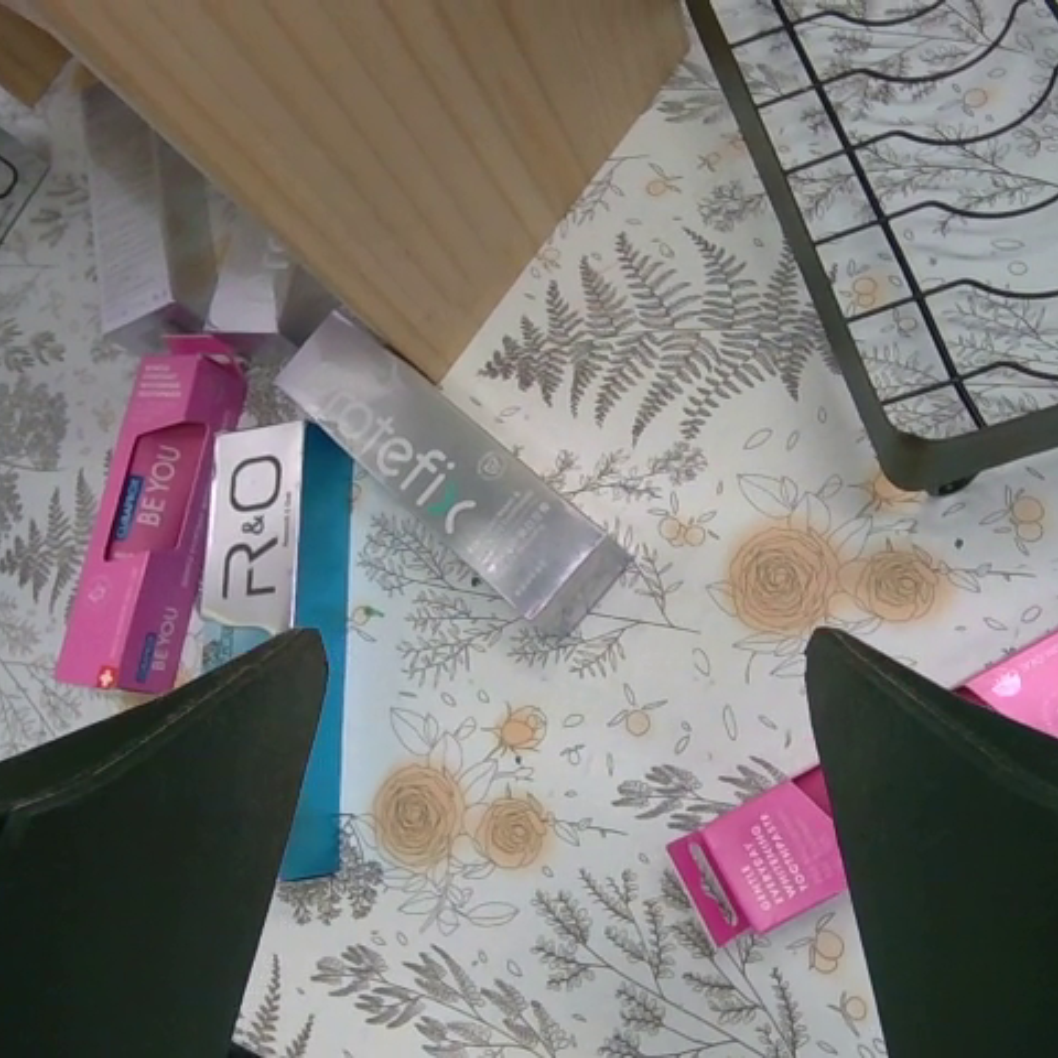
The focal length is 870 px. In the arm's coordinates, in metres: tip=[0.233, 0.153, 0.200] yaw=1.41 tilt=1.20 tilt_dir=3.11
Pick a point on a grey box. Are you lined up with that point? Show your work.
Grey box: at (150, 208)
Where the gripper would land if it went straight down: (728, 736)
Gap right in the picture ≈ -0.269 m
Gap up in the picture ≈ 0.261 m
Picture right, in the arm's axes = (cos(yaw), sin(yaw)) = (cos(1.41), sin(1.41)) = (0.160, 0.987)
Picture up, in the arm's axes = (-sin(yaw), cos(yaw)) = (-0.987, 0.160)
Move = gap right × picture right + gap up × picture up = -0.269 × (0.160, 0.987) + 0.261 × (-0.987, 0.160) = (-0.301, -0.224) m
New position = tip + move = (0.233, 0.153) + (-0.301, -0.224) = (-0.068, -0.071) m
Length of the move = √((-0.301)² + (-0.224)²) = 0.375 m
Lined up (within 0.02 m)? 0.375 ≥ 0.02, so no
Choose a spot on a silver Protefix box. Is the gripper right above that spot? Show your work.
Silver Protefix box: at (459, 479)
Where the gripper would land if it went straight down: (728, 736)
Gap right in the picture ≈ -0.094 m
Gap up in the picture ≈ 0.096 m
Picture right, in the arm's axes = (cos(yaw), sin(yaw)) = (cos(1.41), sin(1.41)) = (0.160, 0.987)
Picture up, in the arm's axes = (-sin(yaw), cos(yaw)) = (-0.987, 0.160)
Move = gap right × picture right + gap up × picture up = -0.094 × (0.160, 0.987) + 0.096 × (-0.987, 0.160) = (-0.110, -0.077) m
New position = tip + move = (0.233, 0.153) + (-0.110, -0.077) = (0.123, 0.076) m
Length of the move = √((-0.110)² + (-0.077)²) = 0.134 m
Lined up (within 0.02 m)? 0.134 ≥ 0.02, so no
